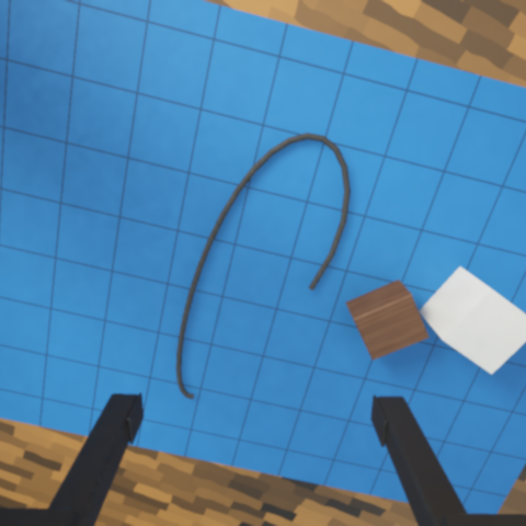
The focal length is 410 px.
left or right for the block at (478, 320)
Right, no doubt.
In this wrist-cam shot, is the block at (387, 319) on the left or the right side of the fingers?
right
Need to align with the spot at pixel (136, 38): what's my horizontal and vertical correction?
You'd go 8.6 centimeters left and 16.5 centimeters up.
The gripper needs to line up with the spot at pixel (523, 376); what side-to-side move does that take?
My estimate is 23.7 centimeters right.
How far sideways must you move the gripper to be aligned with the spot at pixel (267, 316)?
About 0.9 centimeters right.
